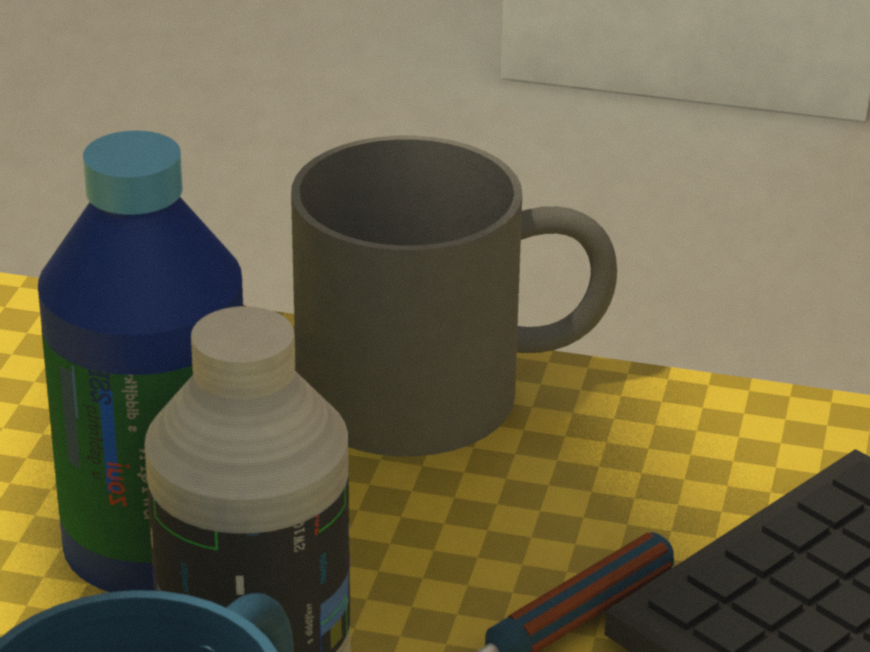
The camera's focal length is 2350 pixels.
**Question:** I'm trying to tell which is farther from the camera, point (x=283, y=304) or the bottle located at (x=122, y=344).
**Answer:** Point (x=283, y=304).

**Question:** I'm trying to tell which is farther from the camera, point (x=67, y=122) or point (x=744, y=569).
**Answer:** Point (x=67, y=122).

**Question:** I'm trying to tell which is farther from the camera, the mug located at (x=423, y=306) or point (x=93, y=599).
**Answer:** The mug located at (x=423, y=306).

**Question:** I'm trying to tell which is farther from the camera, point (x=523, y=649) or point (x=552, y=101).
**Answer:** Point (x=552, y=101).

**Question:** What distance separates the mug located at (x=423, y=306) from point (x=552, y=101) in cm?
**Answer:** 159.9 cm.

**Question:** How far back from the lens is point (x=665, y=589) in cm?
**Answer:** 75.7 cm.

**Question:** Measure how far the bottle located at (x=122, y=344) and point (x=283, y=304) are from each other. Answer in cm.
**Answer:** 133.9 cm.

